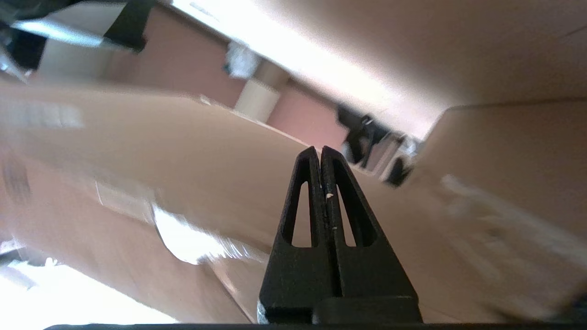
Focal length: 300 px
Is the spot at pixel [275, 78] farther from the camera than the spot at pixel [307, 127], or is it the other way around? Tell me briefly.
I think the spot at pixel [307, 127].
Any idea how far the spot at pixel [352, 140] is from the spot at pixel [275, 78]? (Unit: centimeters) Tell me briefly.
I get 46 cm.
What's the spatial distance between the spot at pixel [307, 127] and the spot at pixel [303, 86]? (Unit: centimeters) Tell me briefly.
roughly 22 cm
what's the real distance the spot at pixel [269, 78] to the spot at pixel [367, 148]
(Unit: centimeters) Tell me briefly.
About 55 cm apart.
Figure out whether the spot at pixel [385, 136] or the spot at pixel [303, 86] is nearer the camera. Tell me briefly.
It looks like the spot at pixel [385, 136] is nearer.
